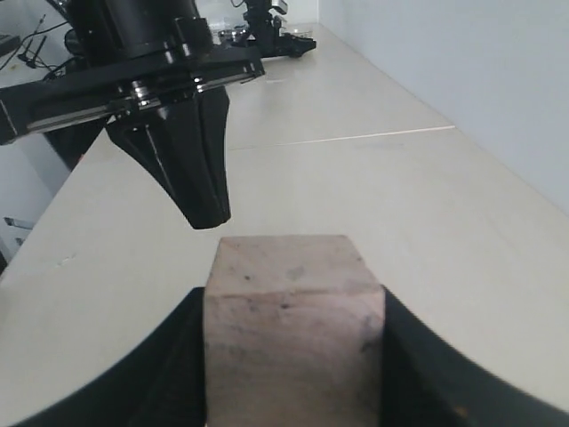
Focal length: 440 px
Q1. Range to the surface at (532, 280)?
A1. approximately 0.460 meters

Q2. Please give distance of the surface at (482, 315) from the surface at (238, 158).
A2. approximately 0.480 meters

Q3. Could you estimate how far the surface at (35, 402) is from the camera?
A3. approximately 0.374 meters

